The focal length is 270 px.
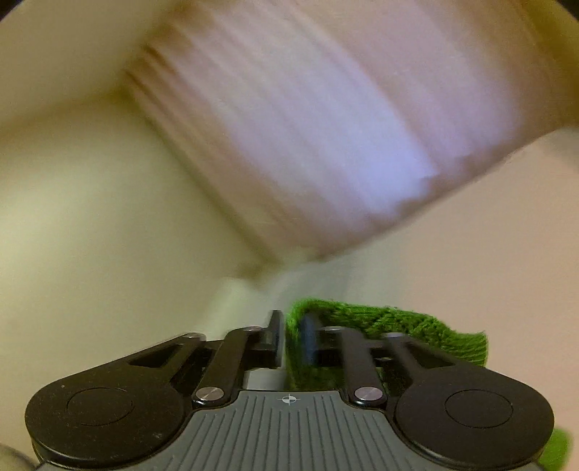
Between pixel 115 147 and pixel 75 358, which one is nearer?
pixel 75 358

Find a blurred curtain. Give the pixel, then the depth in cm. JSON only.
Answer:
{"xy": [308, 137], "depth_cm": 141.8}

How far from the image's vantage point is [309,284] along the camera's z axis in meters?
1.359

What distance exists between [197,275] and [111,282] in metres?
0.568

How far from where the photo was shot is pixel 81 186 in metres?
1.195

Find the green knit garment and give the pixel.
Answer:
[391,322]

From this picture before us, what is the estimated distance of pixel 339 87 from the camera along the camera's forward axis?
3.947ft

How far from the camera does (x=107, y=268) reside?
1.221m

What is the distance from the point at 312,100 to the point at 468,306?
1.222m

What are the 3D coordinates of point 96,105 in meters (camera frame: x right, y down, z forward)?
(-1.276, -1.008, 1.273)

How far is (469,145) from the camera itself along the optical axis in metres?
1.149

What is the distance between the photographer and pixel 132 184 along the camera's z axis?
4.826 ft

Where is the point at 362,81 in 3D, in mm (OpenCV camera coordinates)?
(379, -892, 1149)

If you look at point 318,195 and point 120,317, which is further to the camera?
point 318,195

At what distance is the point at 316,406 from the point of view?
5.7 centimetres

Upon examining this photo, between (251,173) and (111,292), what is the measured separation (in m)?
1.137

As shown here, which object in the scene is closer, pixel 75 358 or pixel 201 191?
pixel 75 358

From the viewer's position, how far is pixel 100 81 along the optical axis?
3.657 ft

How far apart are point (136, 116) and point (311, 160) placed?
130.5 centimetres
